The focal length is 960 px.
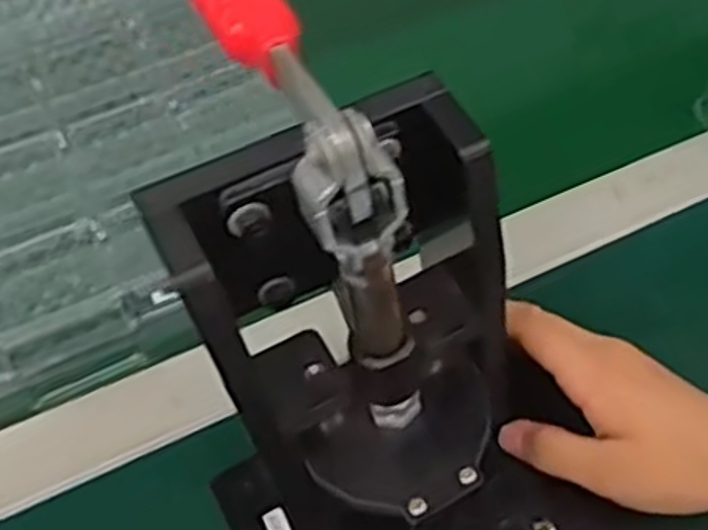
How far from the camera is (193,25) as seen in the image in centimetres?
62.1

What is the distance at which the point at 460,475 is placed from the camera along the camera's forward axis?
345 millimetres

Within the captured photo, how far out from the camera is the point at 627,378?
1.290 ft

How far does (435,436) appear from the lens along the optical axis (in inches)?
14.03

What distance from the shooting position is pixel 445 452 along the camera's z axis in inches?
13.86

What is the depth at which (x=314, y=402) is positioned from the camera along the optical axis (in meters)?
0.333

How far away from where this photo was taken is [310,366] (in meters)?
0.343

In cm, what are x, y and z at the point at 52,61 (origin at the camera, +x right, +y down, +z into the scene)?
(-16.7, -11.9, 60.7)

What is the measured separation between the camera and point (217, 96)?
1.895 ft

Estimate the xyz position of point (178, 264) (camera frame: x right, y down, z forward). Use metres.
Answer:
(-0.043, -0.001, 0.272)

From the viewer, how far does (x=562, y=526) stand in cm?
39.1
